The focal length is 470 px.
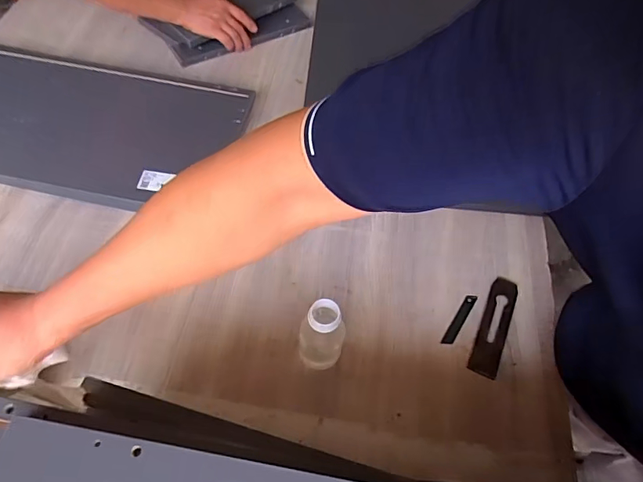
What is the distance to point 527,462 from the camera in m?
0.623

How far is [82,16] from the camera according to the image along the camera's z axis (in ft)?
3.311

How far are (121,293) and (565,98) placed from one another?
31.6 cm

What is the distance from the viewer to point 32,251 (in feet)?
2.482

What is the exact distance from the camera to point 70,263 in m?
0.742

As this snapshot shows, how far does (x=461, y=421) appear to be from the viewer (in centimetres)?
65.0

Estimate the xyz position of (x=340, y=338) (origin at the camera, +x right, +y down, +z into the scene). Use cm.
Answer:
(2.4, 12.6, 60.4)

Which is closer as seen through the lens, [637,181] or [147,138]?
[637,181]

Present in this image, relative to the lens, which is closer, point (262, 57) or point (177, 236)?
point (177, 236)

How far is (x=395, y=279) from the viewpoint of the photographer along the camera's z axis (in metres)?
0.769

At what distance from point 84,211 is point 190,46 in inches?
18.42

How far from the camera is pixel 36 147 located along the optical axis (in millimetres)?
1060

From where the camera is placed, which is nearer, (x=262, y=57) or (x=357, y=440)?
(x=357, y=440)

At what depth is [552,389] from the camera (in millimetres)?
687

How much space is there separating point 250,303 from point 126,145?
594mm

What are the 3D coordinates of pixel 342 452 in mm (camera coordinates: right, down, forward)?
(28, 283, 623)

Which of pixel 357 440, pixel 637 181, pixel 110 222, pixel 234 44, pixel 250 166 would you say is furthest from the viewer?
pixel 234 44

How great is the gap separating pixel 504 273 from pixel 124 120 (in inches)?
33.26

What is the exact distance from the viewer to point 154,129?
3.424 ft

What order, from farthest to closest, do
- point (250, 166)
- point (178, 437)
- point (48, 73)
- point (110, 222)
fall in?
point (48, 73)
point (110, 222)
point (178, 437)
point (250, 166)

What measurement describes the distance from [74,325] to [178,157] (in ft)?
2.611

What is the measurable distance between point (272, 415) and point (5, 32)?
1.241 m

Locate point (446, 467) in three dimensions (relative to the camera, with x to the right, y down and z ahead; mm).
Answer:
(165, 301, 618)
